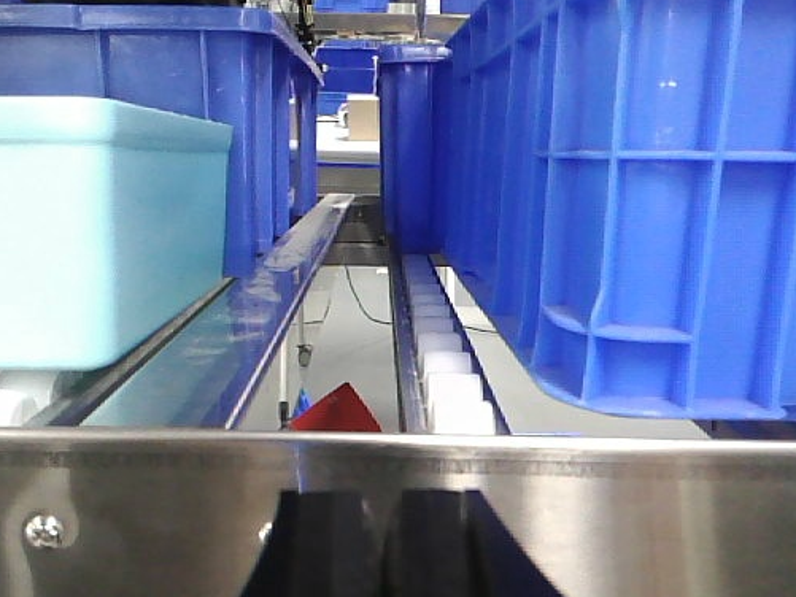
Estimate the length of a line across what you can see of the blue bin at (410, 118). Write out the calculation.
Physical size ≈ 17.2 cm
Opposite edges: (405, 251), (414, 45)
Apparent size = √((414 − 405)² + (251 − 45)²) = 206 px
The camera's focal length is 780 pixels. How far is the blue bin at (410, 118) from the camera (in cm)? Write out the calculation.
Depth = focal length × physical size / apparent size = 780 × 17.2 / 206 = 65.1 cm
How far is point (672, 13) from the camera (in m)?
0.223
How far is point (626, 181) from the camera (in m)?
0.238
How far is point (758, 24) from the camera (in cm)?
22.3
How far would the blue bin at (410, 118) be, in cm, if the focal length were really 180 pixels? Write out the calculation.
Depth = focal length × physical size / apparent size = 180 × 17.2 / 206 = 15.0 cm
